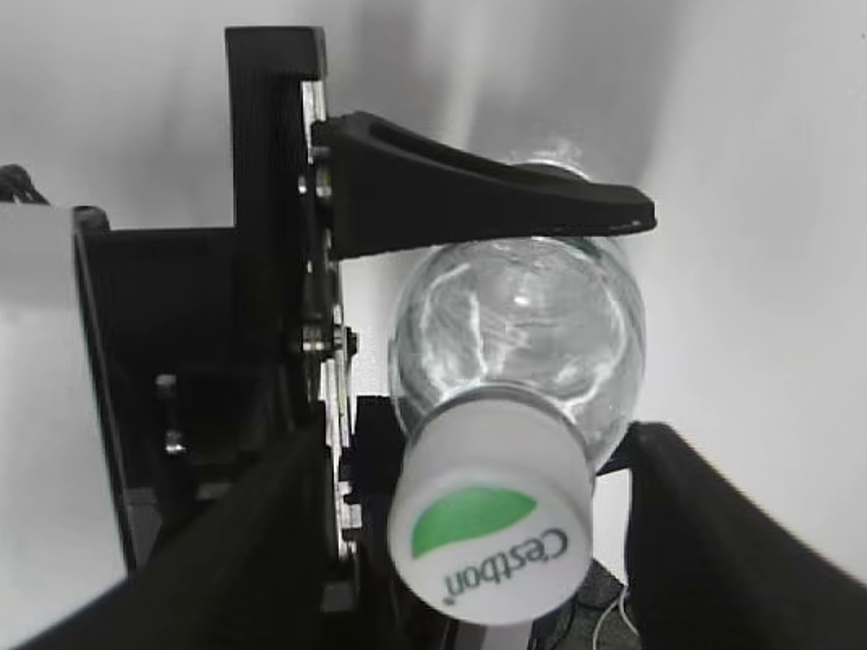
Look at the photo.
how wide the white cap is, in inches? 1.1
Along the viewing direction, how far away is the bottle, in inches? 6.2
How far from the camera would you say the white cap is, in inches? 4.3
